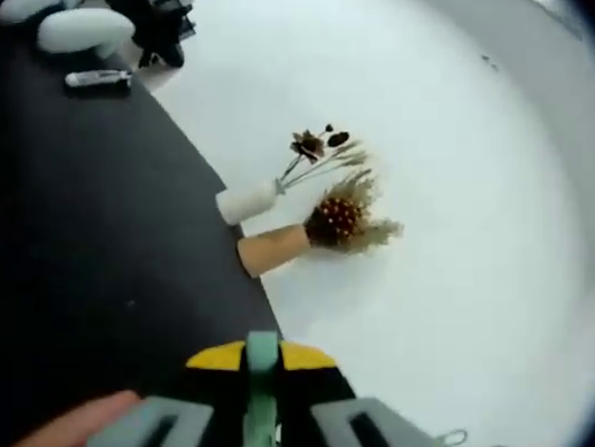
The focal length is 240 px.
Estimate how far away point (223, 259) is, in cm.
36.8
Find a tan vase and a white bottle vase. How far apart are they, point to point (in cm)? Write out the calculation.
Tan vase: pixel (263, 253), depth: about 46.8 cm
White bottle vase: pixel (240, 205), depth: about 47.6 cm
Offset across the image: about 10.5 cm
Depth offset = 47.6 - 46.8 = 0.8 cm
Straight-line distance = sqrt(offset across the image^2 + depth offset^2) = sqrt(10.5^2 + 0.8^2) = 10.5 cm
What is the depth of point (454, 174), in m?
0.561
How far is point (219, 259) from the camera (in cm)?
34.9
